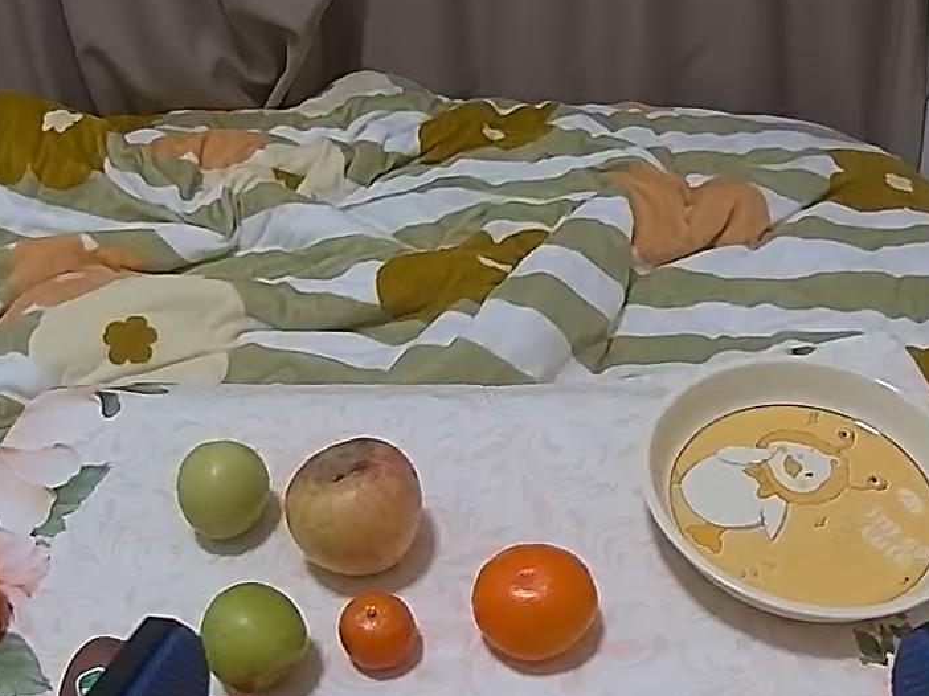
Determine whether the brownish apple at 356,508 is wider than 3.4 centimeters. (Y/N) Answer: Y.
camera to the brownish apple at 356,508 distance pls
[cm] Answer: About 38.7 centimeters.
Please compare the green-striped floral blanket at 790,245 and the plate at 811,490 and say which is nearer to the camera. Answer: The plate.
